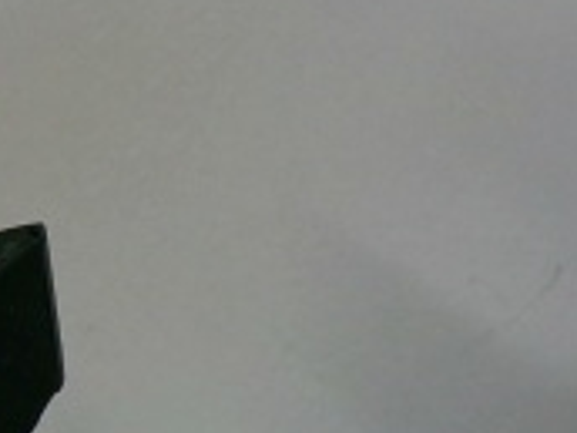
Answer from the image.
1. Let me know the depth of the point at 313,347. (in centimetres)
Around 15.4 centimetres.
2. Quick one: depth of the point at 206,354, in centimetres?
Close to 16.2 centimetres.
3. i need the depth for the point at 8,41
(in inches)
About 10.7 inches from the camera.
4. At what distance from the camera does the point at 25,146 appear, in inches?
9.0 inches.
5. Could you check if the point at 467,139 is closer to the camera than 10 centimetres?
no
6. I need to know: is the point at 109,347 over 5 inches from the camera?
yes
